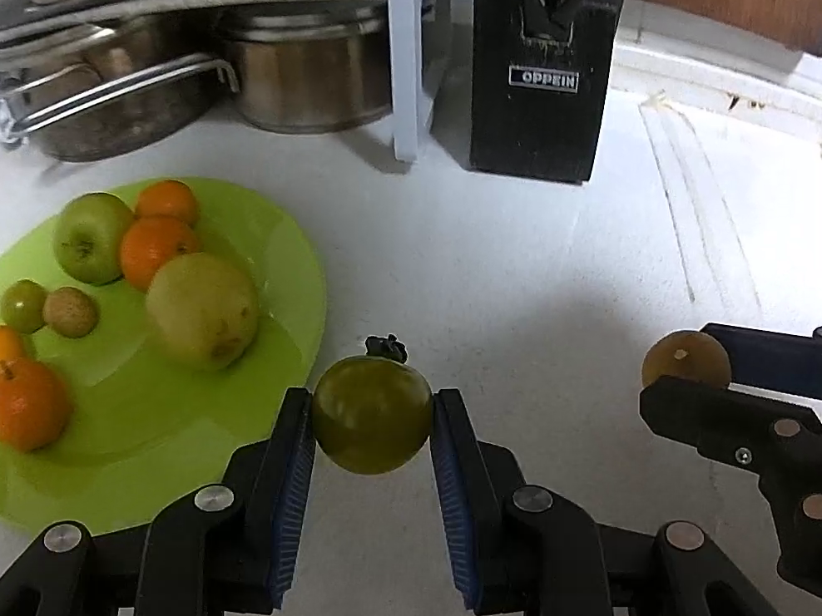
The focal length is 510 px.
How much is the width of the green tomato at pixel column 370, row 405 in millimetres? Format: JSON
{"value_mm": 28}
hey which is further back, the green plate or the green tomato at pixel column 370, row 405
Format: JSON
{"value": "green plate"}
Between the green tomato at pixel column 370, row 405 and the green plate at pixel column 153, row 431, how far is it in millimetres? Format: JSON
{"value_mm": 132}
